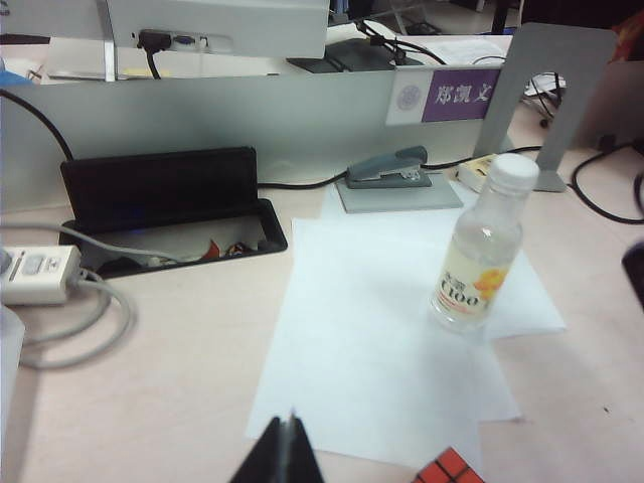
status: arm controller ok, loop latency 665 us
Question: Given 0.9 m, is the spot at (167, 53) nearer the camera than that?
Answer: Yes.

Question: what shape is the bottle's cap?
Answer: The cap is a short cylinder.

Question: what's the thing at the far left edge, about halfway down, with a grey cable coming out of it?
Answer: a white power strip

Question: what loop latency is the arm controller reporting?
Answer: The reported loop latency is 665 us.

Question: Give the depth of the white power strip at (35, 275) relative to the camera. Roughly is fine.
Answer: 0.46 m.

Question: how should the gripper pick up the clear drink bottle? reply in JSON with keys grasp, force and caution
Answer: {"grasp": "close around the sides of the body, keeping it upright", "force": "gentle", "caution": "avoid squeezing hard or tipping it over"}

